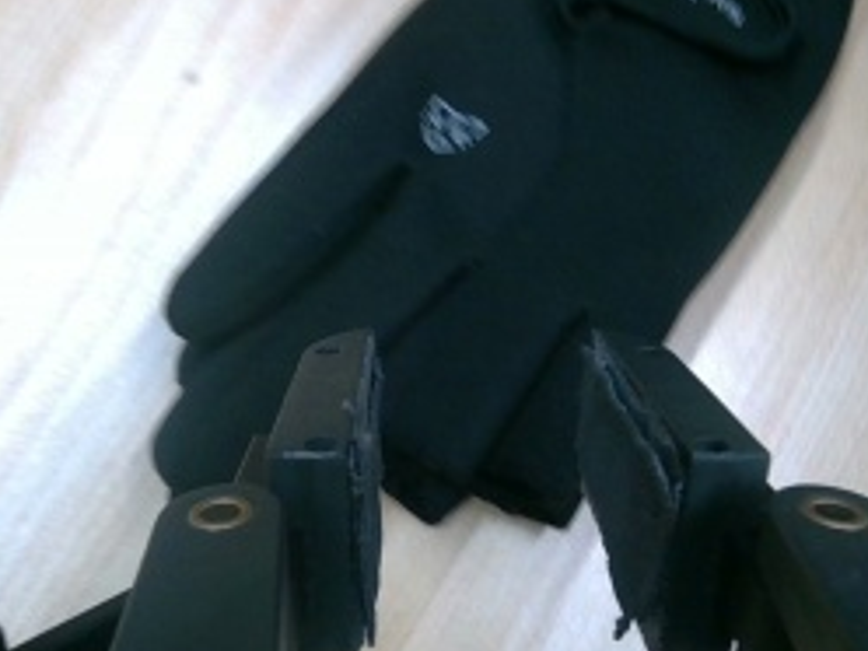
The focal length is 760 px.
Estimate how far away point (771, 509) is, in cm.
7.7
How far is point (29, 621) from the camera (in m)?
0.163
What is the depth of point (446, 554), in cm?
17.7
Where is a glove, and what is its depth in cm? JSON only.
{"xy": [498, 208], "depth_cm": 18.6}
